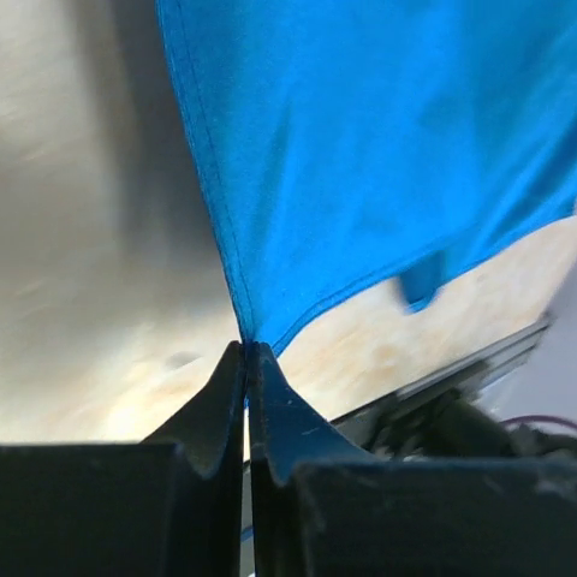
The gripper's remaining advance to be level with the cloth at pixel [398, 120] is 0.086 m.
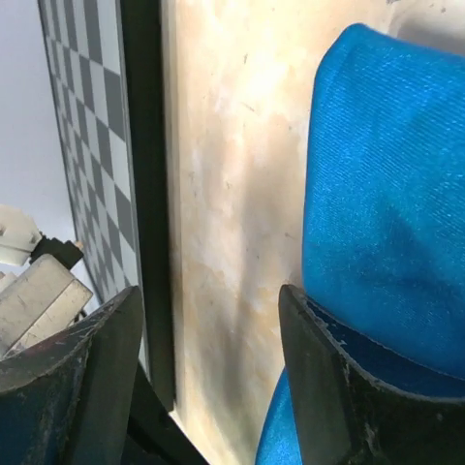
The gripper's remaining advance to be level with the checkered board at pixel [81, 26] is 0.193 m.
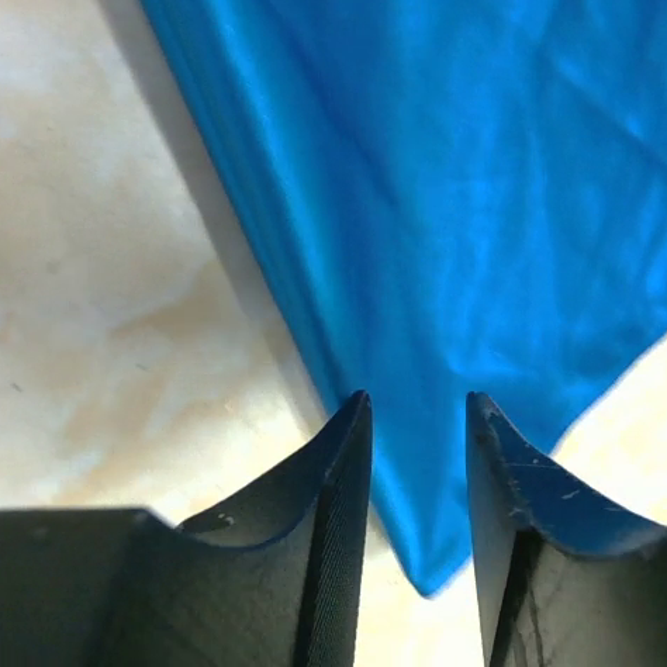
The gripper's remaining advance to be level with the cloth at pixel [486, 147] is 0.070 m.
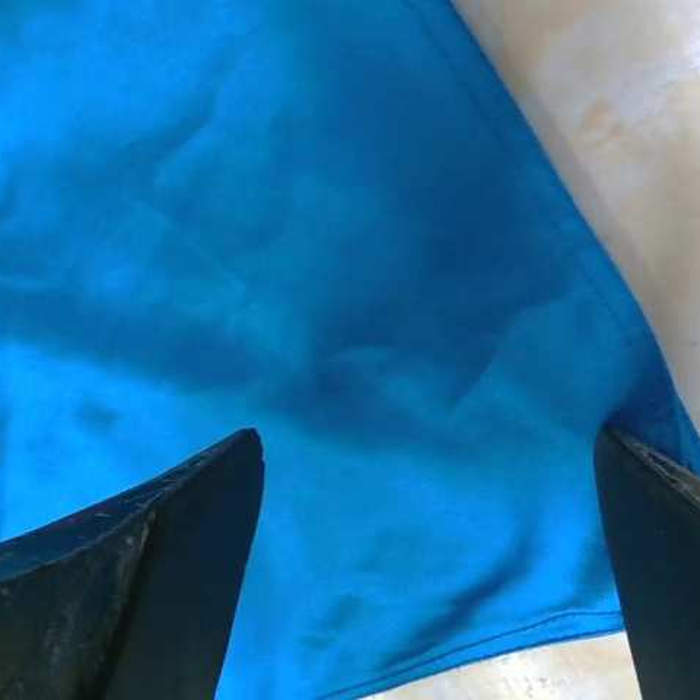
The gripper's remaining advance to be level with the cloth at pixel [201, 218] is 0.042 m.
